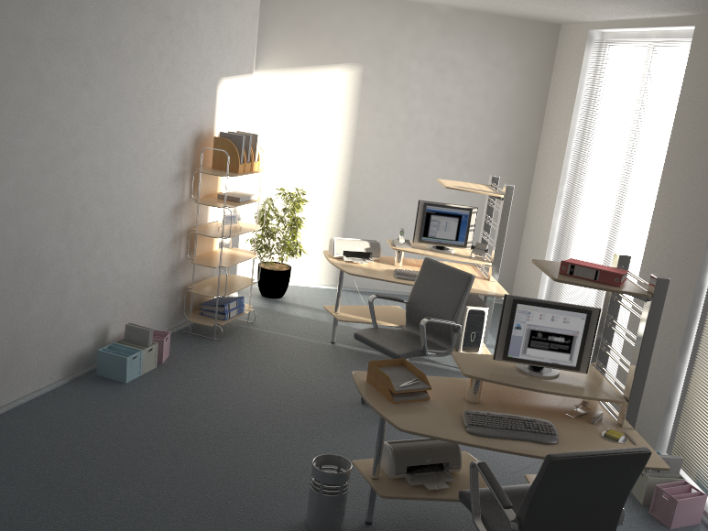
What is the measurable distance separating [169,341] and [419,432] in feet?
9.93

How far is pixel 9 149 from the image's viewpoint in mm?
4839

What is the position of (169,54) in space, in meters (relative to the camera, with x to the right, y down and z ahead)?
(-1.35, -1.55, 6.11)

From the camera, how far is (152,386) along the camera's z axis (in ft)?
19.0

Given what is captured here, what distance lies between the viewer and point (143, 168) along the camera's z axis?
608cm

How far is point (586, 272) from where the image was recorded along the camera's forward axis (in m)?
4.14

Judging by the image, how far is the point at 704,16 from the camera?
543 cm

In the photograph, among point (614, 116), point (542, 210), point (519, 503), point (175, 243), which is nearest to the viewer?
point (519, 503)

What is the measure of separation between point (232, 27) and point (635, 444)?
15.4 ft

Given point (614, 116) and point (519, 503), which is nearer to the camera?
point (519, 503)

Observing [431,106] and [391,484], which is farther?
[431,106]

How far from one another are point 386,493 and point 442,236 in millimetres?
3232

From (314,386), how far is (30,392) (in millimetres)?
1946

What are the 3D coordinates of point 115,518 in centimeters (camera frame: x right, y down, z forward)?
(-122, 130, 419)

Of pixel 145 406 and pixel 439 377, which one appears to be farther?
pixel 145 406

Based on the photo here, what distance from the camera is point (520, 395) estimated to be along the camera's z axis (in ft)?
14.7

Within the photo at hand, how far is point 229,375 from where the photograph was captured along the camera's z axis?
6.13m

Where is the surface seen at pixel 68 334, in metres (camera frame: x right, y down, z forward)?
(-1.95, 0.47, 5.65)

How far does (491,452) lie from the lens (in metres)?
5.37

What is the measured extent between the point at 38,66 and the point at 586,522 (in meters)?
3.94

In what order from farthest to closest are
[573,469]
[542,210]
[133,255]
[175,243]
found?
[542,210] > [175,243] > [133,255] > [573,469]

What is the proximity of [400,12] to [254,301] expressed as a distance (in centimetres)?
318

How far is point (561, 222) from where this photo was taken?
7.84 metres
